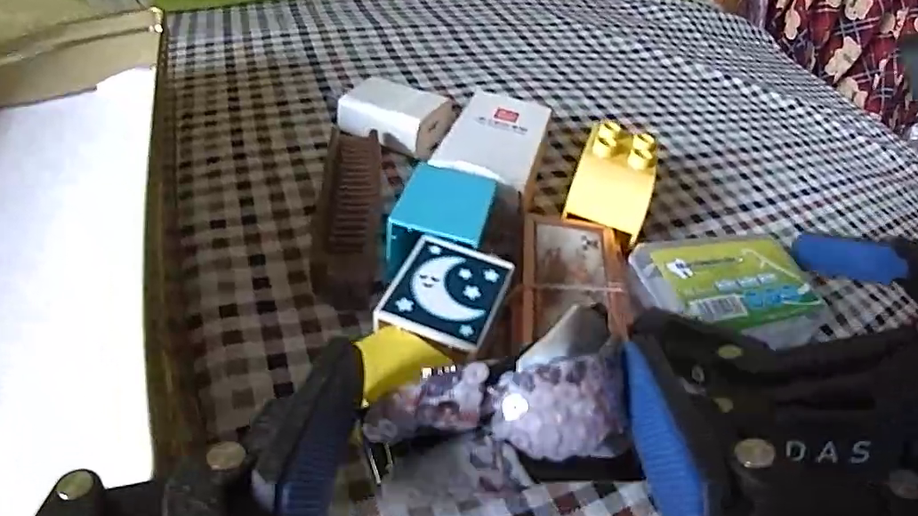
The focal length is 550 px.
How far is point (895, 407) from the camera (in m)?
0.092
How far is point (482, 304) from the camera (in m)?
0.157
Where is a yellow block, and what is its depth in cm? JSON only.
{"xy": [616, 173], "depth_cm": 21.4}
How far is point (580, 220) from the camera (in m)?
0.221
